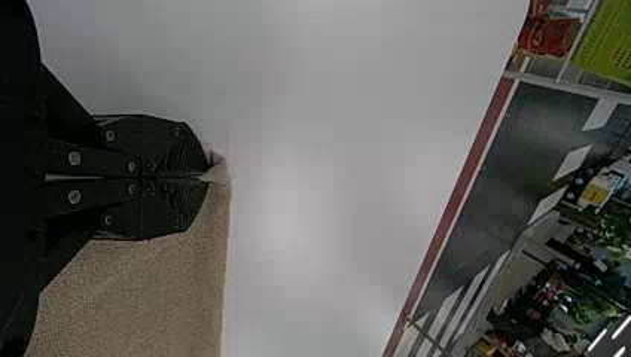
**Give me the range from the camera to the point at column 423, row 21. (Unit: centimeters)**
27.5 centimeters

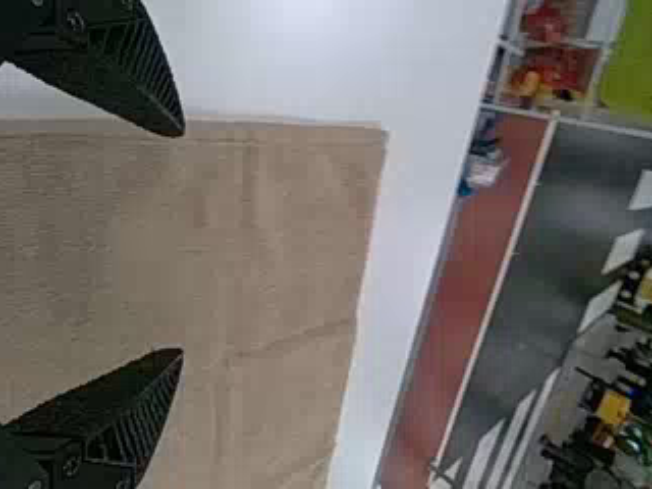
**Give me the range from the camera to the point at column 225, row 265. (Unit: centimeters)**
33.6 centimeters

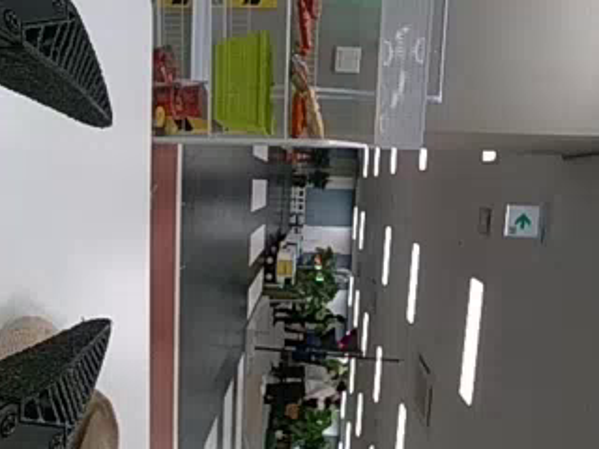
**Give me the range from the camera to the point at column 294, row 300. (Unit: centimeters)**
821.9 centimeters

